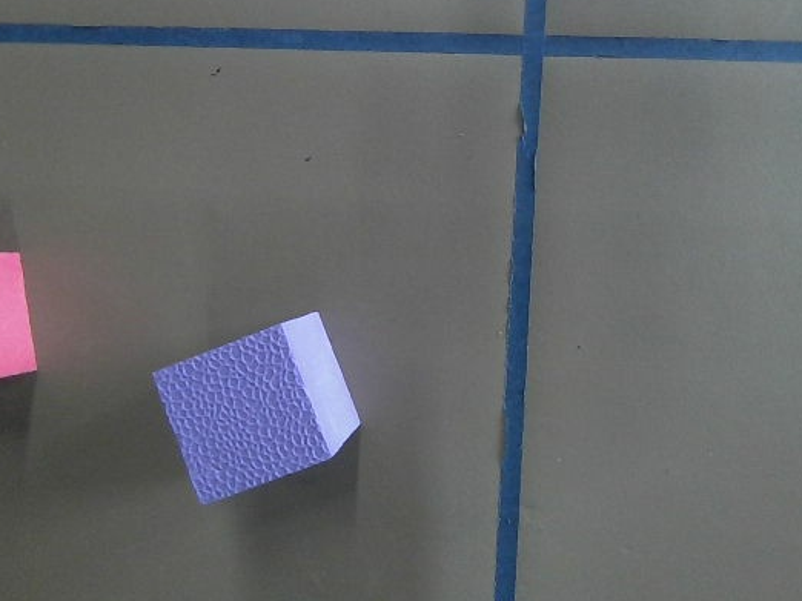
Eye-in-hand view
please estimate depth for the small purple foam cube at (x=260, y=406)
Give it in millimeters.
303 millimeters
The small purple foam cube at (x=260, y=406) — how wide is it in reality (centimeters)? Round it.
8 centimeters
